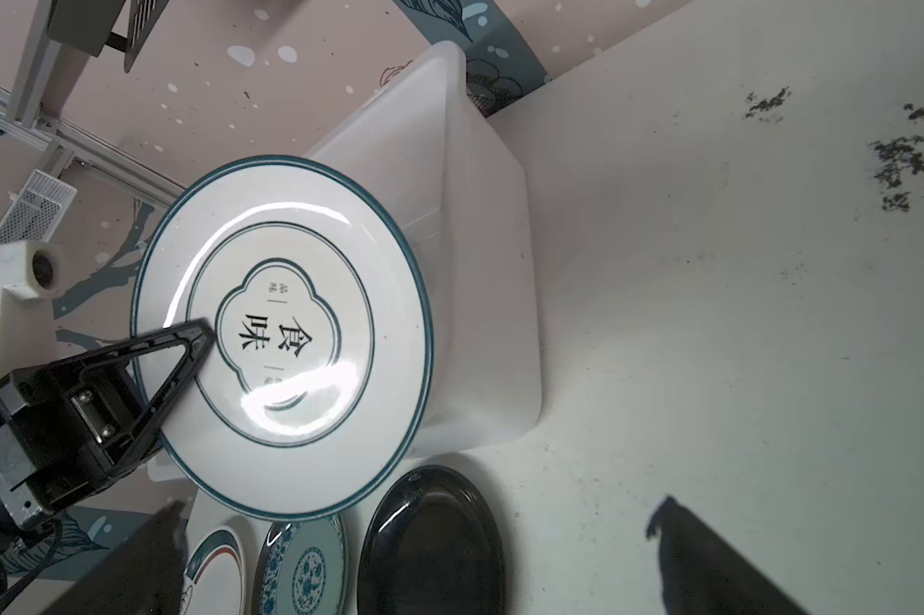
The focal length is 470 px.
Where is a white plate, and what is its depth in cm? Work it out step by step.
Location: (278, 254)
Edge pixels: (236, 162), (336, 510)
Size in the image = √((336 - 236)² + (510 - 162)²) = 362 px
Physical size ≈ 17.9 cm
Depth = focal length · physical size / size in the image = 470 · 17.9 / 362 = 23.2 cm
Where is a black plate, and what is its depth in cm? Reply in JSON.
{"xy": [432, 557], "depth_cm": 37.6}
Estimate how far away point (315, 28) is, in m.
0.54
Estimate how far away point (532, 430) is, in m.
0.36
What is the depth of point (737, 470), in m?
0.27
